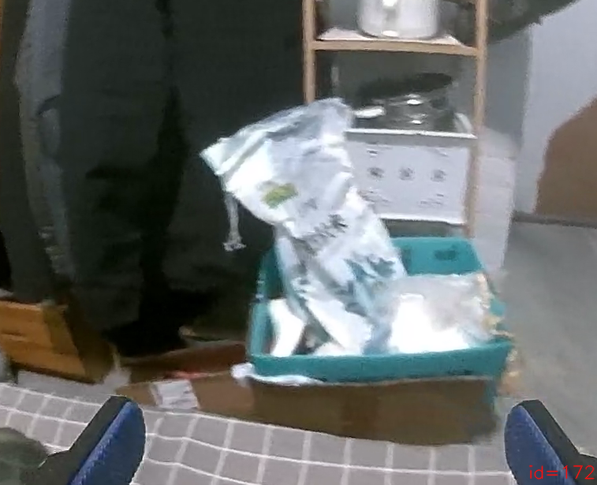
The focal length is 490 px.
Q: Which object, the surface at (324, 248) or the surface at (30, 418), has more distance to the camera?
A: the surface at (324, 248)
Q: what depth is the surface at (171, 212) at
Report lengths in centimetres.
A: around 76.8 cm
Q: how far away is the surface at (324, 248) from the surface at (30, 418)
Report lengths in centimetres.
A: around 44.0 cm
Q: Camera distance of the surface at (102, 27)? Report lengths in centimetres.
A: around 58.9 cm
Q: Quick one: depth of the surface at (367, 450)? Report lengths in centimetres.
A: around 43.3 cm
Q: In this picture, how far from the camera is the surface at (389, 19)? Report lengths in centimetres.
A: around 75.7 cm
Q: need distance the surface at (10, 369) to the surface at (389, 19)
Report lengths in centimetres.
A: around 113.8 cm
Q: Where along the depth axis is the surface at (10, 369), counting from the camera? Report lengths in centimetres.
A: around 102.8 cm
